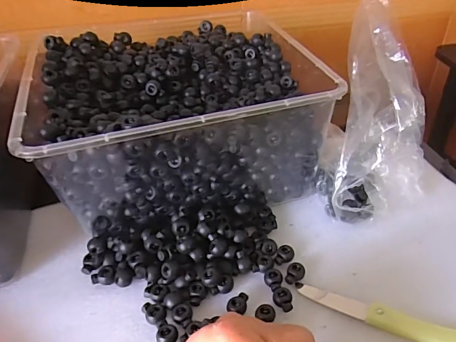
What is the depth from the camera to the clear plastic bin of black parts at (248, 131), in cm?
47.9
